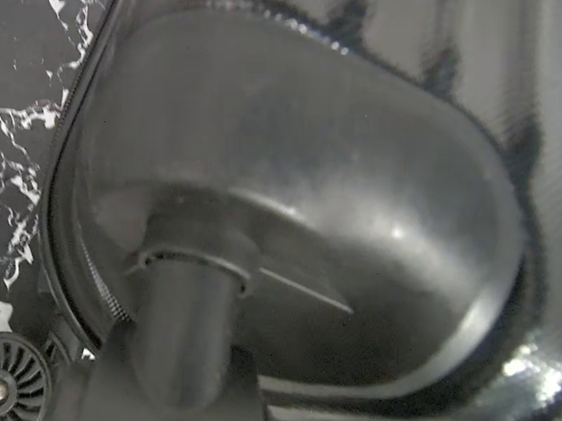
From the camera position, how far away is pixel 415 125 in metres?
0.076

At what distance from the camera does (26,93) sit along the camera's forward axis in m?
0.250

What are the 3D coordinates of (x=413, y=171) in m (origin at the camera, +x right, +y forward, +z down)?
(0.018, 0.074, -0.005)

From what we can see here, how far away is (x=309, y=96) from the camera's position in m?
0.070

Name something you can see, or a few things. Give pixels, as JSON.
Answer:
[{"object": "zipper track", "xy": [63, 299]}]

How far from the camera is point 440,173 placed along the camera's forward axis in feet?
0.249

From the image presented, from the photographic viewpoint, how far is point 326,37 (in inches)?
2.89

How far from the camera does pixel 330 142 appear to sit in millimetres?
69

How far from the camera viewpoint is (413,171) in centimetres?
7.4

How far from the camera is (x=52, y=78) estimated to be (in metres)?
0.264
